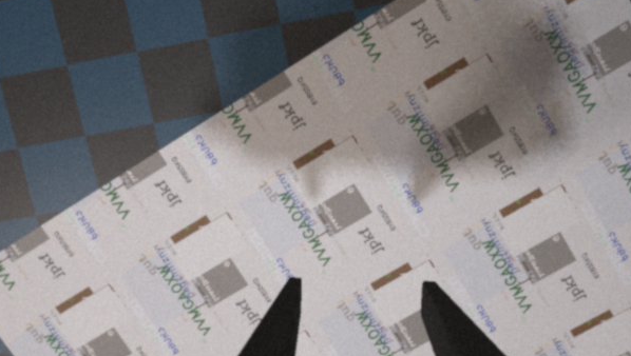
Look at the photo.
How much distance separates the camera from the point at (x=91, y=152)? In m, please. 0.218 metres.
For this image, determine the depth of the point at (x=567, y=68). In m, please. 0.202 metres.
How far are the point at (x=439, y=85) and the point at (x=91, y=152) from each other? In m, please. 0.145 metres.
